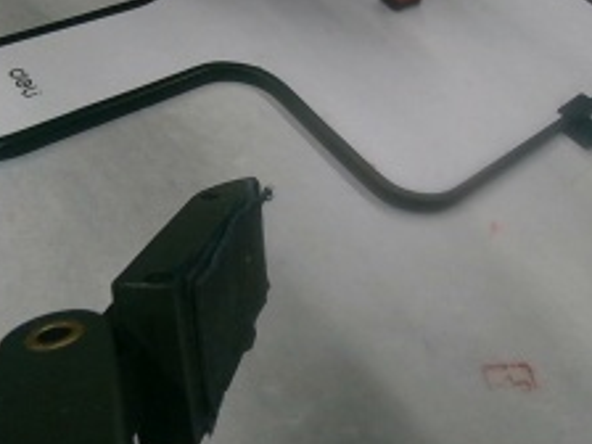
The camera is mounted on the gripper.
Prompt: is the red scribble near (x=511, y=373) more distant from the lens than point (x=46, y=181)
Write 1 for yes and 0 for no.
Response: 0

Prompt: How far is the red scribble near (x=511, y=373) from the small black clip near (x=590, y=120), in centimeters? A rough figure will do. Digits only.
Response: 10

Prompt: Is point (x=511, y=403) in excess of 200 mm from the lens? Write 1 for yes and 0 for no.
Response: 0

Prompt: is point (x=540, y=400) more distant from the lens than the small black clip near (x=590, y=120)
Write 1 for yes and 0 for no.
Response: 0

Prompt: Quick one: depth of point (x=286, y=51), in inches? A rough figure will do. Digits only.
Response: 8

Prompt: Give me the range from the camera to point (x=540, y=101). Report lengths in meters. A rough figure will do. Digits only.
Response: 0.20

